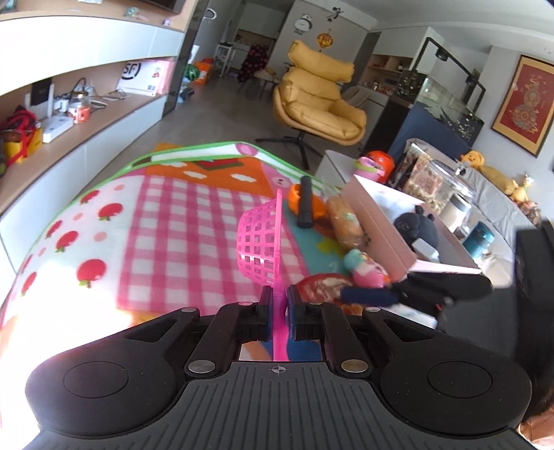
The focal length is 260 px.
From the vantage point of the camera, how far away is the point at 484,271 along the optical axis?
1.132 metres

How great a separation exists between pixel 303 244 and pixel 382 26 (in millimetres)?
5566

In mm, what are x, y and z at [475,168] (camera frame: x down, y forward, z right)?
(-597, 1961, 1966)

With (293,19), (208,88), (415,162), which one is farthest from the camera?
(293,19)

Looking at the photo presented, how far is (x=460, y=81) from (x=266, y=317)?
3.722 metres

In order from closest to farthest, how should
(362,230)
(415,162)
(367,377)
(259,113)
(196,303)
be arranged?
1. (367,377)
2. (196,303)
3. (362,230)
4. (415,162)
5. (259,113)

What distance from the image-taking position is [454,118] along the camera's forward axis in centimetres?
201.9

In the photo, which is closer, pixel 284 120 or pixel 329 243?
pixel 329 243

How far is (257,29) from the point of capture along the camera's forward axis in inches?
177.99

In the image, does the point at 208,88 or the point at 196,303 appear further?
the point at 208,88

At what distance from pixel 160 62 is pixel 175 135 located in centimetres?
56.9

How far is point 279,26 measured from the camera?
4.472 m

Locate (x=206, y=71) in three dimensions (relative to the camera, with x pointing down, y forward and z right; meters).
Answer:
(-2.424, 3.385, -1.101)

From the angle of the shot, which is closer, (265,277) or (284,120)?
(265,277)

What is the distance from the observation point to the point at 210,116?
2.298m

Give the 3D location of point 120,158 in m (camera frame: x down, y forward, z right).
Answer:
(-0.395, 1.235, -0.884)

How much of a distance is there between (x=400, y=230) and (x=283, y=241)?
0.679 feet

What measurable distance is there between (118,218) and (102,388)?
22.9cm

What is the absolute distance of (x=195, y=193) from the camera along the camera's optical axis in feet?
1.030

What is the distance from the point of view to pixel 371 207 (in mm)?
346

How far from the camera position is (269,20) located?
438.9cm

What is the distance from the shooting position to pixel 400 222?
0.389m

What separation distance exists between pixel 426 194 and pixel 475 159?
197.4 cm
